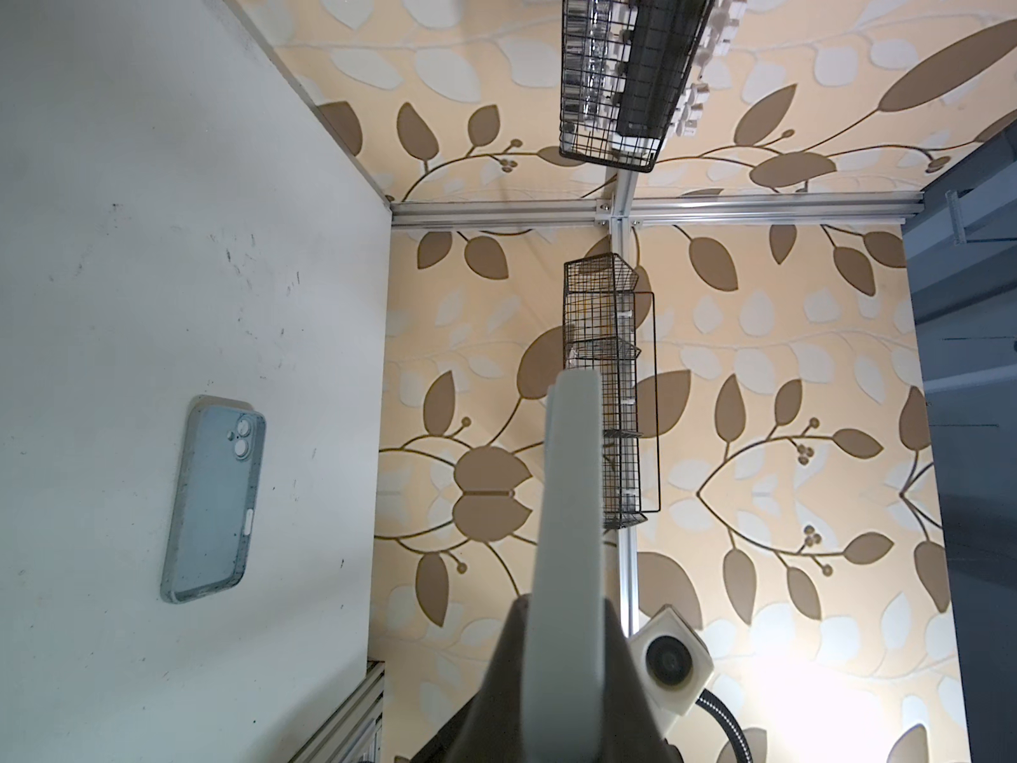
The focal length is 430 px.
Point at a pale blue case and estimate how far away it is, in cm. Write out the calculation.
Pixel: (213, 499)
Edges: (175, 497), (255, 510)
Size in the image = sqrt((255 - 175)^2 + (510 - 497)^2) = 81 px
Physical size ≈ 7.5 cm
Depth = focal length * physical size / size in the image = 430 * 7.5 / 81 = 39.8 cm
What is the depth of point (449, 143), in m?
0.63
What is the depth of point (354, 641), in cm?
60.3
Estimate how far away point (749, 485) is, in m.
0.72
